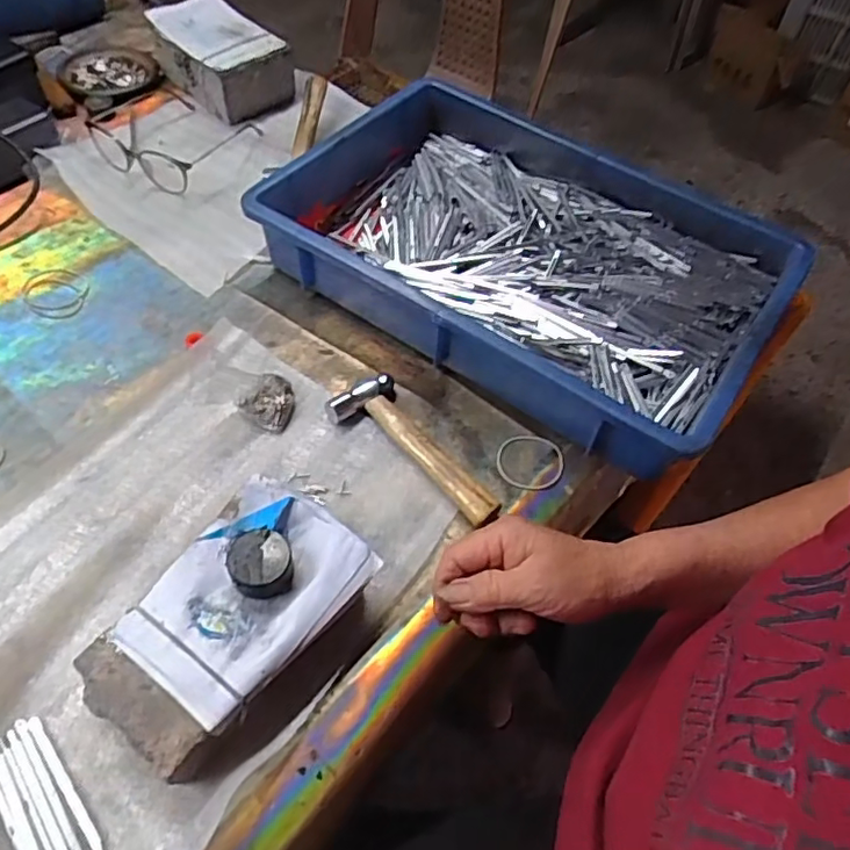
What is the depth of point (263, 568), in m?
0.407
